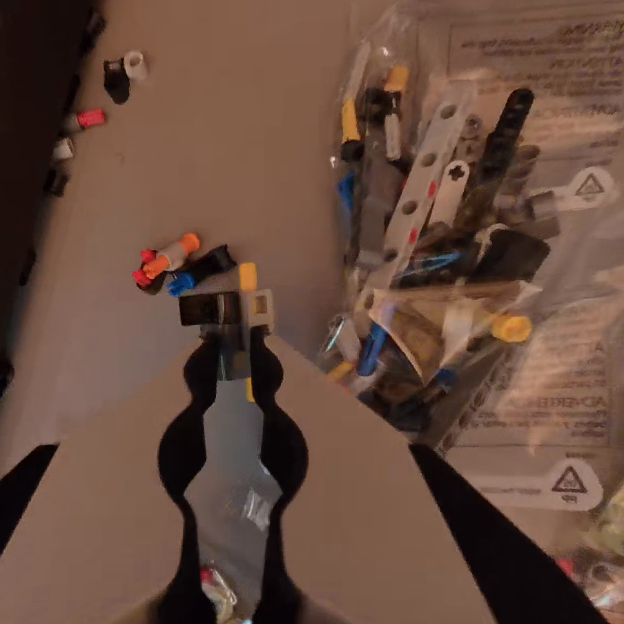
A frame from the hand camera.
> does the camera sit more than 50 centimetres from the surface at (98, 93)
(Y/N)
N
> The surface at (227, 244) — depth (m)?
I'd estimate 0.210 metres.
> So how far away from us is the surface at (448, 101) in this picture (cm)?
It's roughly 20.5 centimetres from the lens.
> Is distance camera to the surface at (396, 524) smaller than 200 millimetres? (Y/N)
Y
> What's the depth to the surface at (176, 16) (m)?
The camera is 0.231 metres from the surface at (176, 16).
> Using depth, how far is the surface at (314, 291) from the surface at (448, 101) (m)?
That's roughly 0.075 metres.
